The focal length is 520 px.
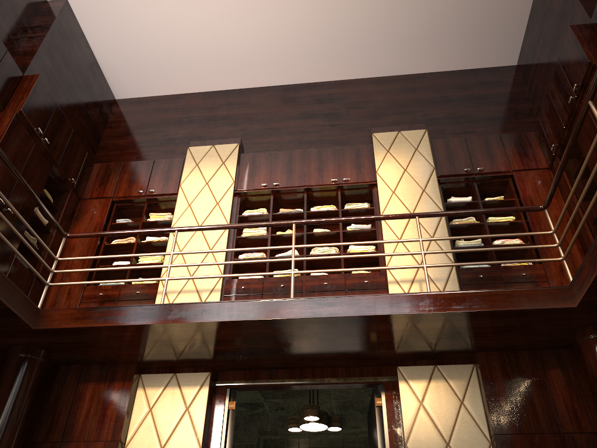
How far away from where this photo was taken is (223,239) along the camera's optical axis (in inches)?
199

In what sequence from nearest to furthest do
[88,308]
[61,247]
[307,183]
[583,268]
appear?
[583,268]
[88,308]
[61,247]
[307,183]

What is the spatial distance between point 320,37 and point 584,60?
318 cm

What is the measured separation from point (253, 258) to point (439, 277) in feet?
5.73

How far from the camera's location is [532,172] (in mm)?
5178

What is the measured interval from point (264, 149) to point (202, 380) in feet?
10.0

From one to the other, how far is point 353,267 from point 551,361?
1935 millimetres

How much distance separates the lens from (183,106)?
23.0 ft

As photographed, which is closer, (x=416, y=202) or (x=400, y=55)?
(x=416, y=202)

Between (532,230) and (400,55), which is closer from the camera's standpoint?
(532,230)

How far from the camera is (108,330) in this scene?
12.4ft

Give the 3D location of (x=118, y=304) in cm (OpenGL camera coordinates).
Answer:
(-167, -74, -478)

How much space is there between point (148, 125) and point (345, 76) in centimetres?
269

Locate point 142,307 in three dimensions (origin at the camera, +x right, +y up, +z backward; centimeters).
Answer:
(-114, -61, -379)

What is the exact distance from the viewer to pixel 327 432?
5423mm

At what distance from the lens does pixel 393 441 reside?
3845 millimetres

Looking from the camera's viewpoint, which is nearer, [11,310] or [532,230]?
[11,310]

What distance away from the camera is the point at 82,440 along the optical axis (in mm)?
3887

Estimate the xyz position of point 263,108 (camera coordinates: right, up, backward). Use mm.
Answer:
(-463, 1520, -6790)

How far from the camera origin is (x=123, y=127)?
6875 mm

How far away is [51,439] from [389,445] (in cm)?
255

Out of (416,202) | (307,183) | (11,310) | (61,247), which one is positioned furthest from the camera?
(307,183)

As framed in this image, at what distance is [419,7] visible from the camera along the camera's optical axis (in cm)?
614
